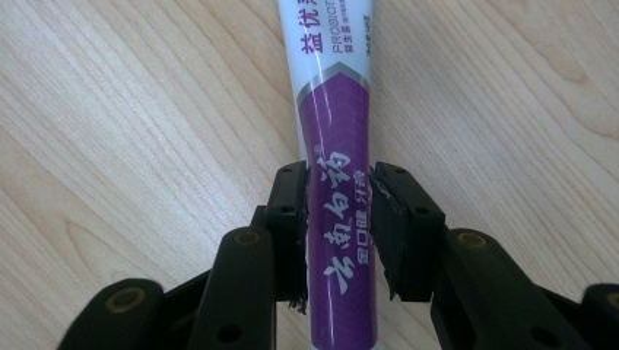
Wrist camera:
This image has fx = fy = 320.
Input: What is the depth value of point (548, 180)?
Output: About 14.9 cm
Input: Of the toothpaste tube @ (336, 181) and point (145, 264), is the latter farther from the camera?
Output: Yes
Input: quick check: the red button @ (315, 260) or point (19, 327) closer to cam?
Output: I can't find the red button in this picture.
